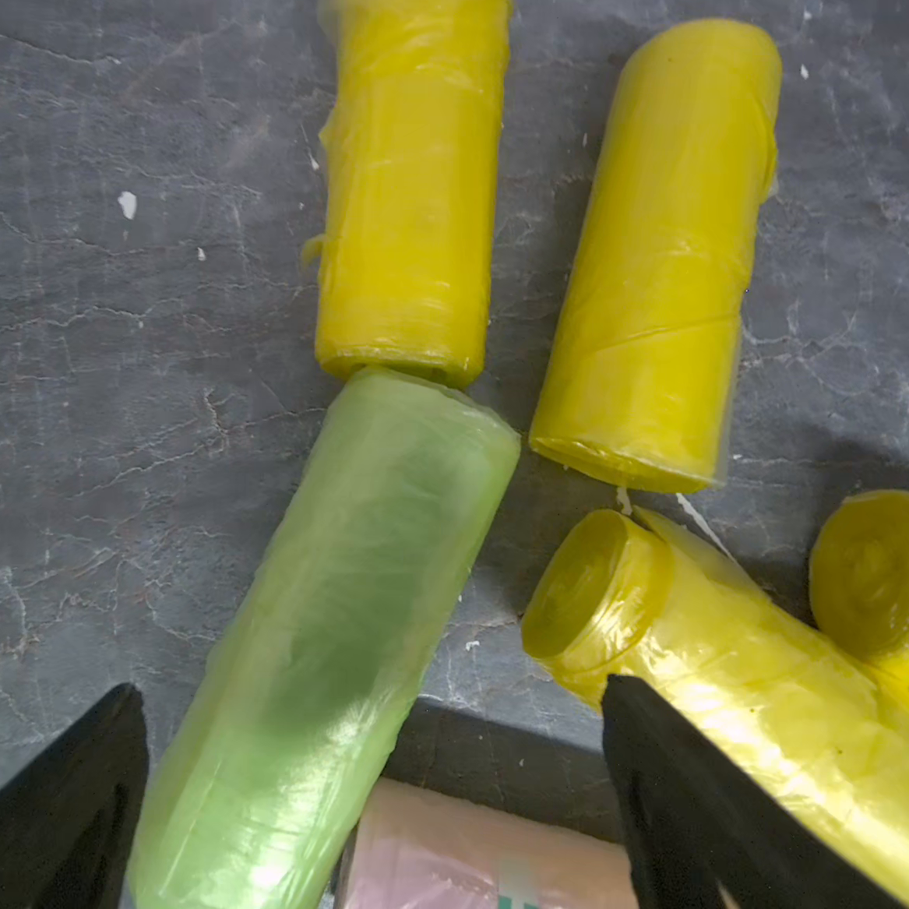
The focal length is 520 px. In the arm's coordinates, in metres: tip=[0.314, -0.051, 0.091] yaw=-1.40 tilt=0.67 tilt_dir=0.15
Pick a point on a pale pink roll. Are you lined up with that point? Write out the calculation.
Pale pink roll: at (438, 852)
Going straight down, the gripper lands at: (375, 670)
Gap right in the picture ≈ 0.015 m
Gap up in the picture ≈ -0.041 m
Picture right, in the arm's axes = (cos(yaw), sin(yaw)) = (cos(-1.40), sin(-1.40)) = (0.170, -0.985)
Picture up, in the arm's axes = (-sin(yaw), cos(yaw)) = (0.985, 0.170)
Move = gap right × picture right + gap up × picture up = 0.015 × (0.170, -0.985) + (-0.041) × (0.985, 0.170) = (-0.038, -0.022) m
Target = tip + move = (0.314, -0.051) + (-0.038, -0.022) = (0.276, -0.073) m
Distance to move = √((-0.038)² + (-0.022)²) = 0.044 m
Lined up (within 0.02 m)? 0.044 ≥ 0.02, so no
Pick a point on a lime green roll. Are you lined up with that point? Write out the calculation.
Lime green roll: at (282, 745)
Going straight down, the gripper lands at: (375, 670)
Gap right in the picture ≈ -0.023 m
Gap up in the picture ≈ -0.016 m
Picture right, in the arm's axes = (cos(yaw), sin(yaw)) = (cos(-1.40), sin(-1.40)) = (0.170, -0.985)
Picture up, in the arm's axes = (-sin(yaw), cos(yaw)) = (0.985, 0.170)
Move = gap right × picture right + gap up × picture up = -0.023 × (0.170, -0.985) + (-0.016) × (0.985, 0.170) = (-0.020, 0.020) m
Target = tip + move = (0.314, -0.051) + (-0.020, 0.020) = (0.294, -0.031) m
Distance to move = √((-0.020)² + 0.020²) = 0.028 m
Lined up (within 0.02 m)? 0.028 ≥ 0.02, so no
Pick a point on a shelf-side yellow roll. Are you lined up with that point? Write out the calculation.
Shelf-side yellow roll: at (417, 30)
Going straight down, the gripper lands at: (375, 670)
Gap right in the picture ≈ 0.014 m
Gap up in the picture ≈ 0.167 m
Picture right, in the arm's axes = (cos(yaw), sin(yaw)) = (cos(-1.40), sin(-1.40)) = (0.170, -0.985)
Picture up, in the arm's axes = (-sin(yaw), cos(yaw)) = (0.985, 0.170)
Move = gap right × picture right + gap up × picture up = 0.014 × (0.170, -0.985) + 0.167 × (0.985, 0.170) = (0.167, 0.015) m
Target = tip + move = (0.314, -0.051) + (0.167, 0.015) = (0.481, -0.036) m
Distance to move = √(0.167² + 0.015²) = 0.168 m
Lined up (within 0.02 m)? 0.168 ≥ 0.02, so no
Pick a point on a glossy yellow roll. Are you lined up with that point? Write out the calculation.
Glossy yellow roll: at (635, 397)
Going straight down, the gripper lands at: (375, 670)
Gap right in the picture ≈ 0.071 m
Gap up in the picture ≈ 0.064 m
Picture right, in the arm's axes = (cos(yaw), sin(yaw)) = (cos(-1.40), sin(-1.40)) = (0.170, -0.985)
Picture up, in the arm's axes = (-sin(yaw), cos(yaw)) = (0.985, 0.170)
Move = gap right × picture right + gap up × picture up = 0.071 × (0.170, -0.985) + 0.064 × (0.985, 0.170) = (0.075, -0.059) m
Target = tip + move = (0.314, -0.051) + (0.075, -0.059) = (0.389, -0.110) m
Distance to move = √(0.075² + (-0.059)²) = 0.095 m
Lined up (within 0.02 m)? 0.095 ≥ 0.02, so no
